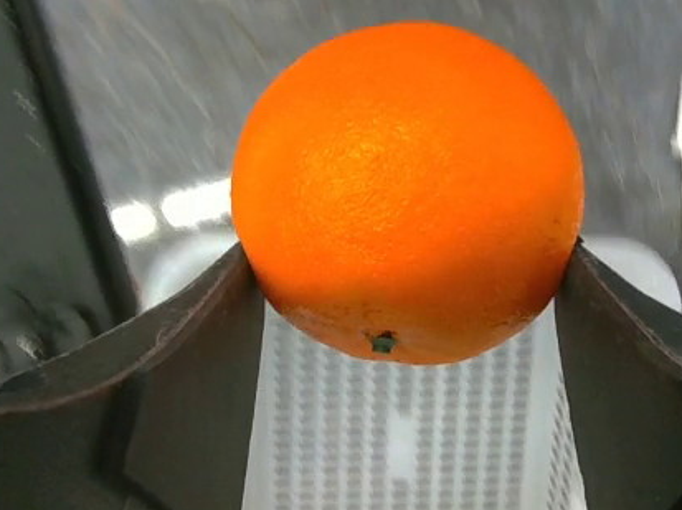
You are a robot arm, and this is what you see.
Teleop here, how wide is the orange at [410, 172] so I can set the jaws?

Approx. 7.1 centimeters.

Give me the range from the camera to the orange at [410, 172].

Approx. 11.4 centimeters.

